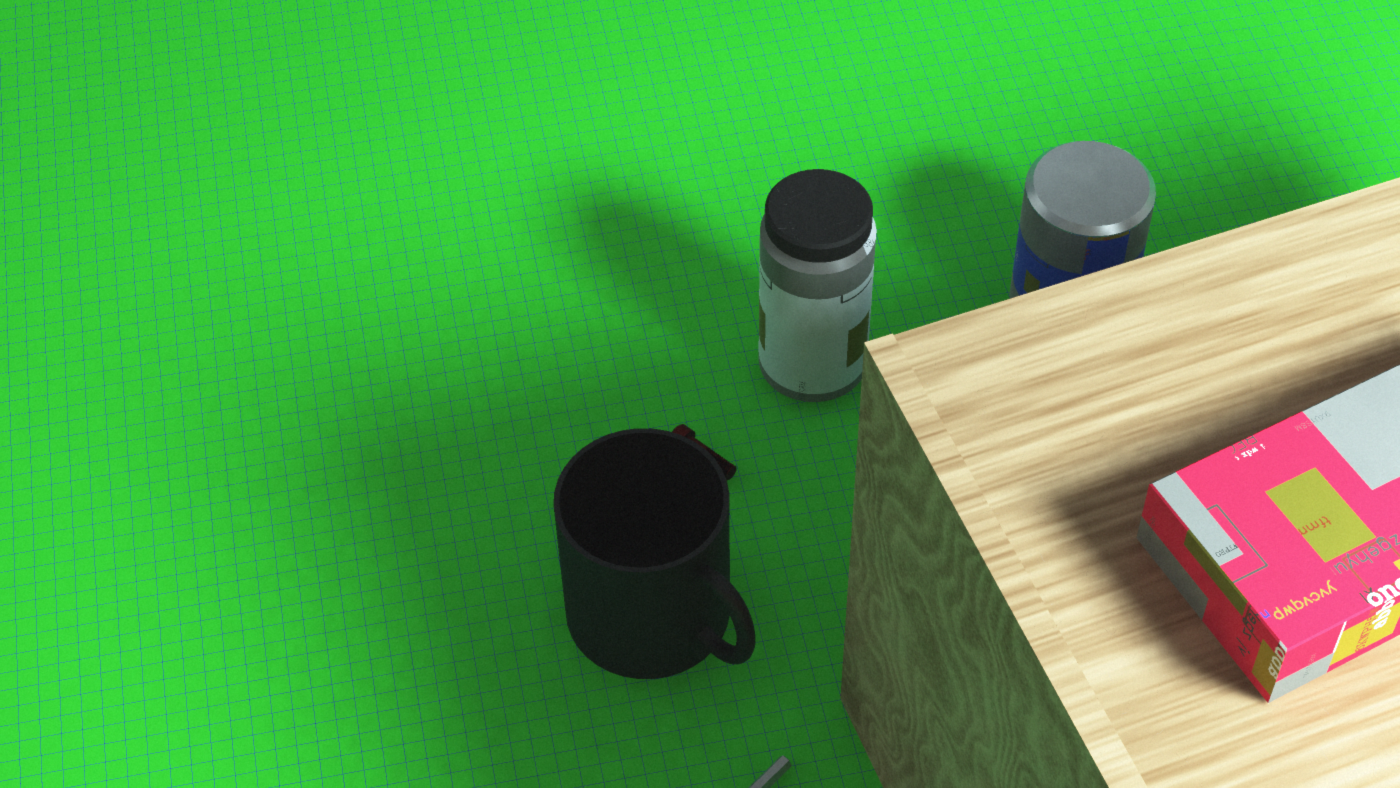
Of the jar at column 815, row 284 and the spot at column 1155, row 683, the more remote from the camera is the jar at column 815, row 284.
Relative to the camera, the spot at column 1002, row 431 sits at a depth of 3 feet.
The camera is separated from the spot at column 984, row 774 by 3 feet.
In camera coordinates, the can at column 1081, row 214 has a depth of 4 feet.
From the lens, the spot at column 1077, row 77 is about 5 feet away.
